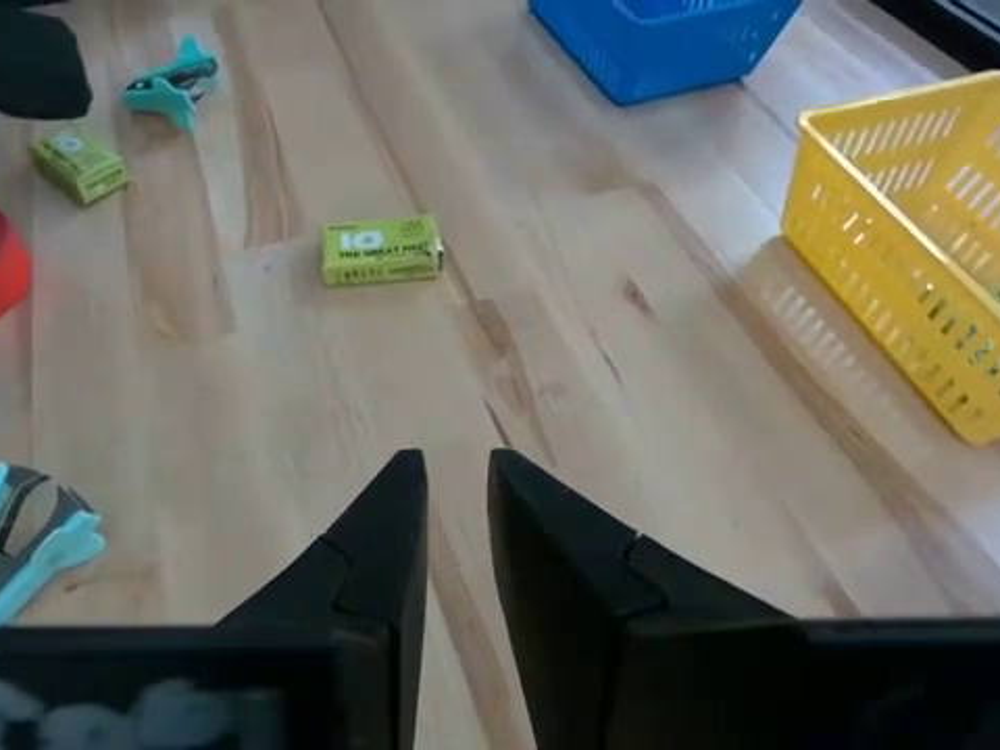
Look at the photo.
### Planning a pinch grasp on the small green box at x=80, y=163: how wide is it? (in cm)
3.1 cm.

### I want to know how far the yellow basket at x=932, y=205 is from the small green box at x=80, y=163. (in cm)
42.3 cm.

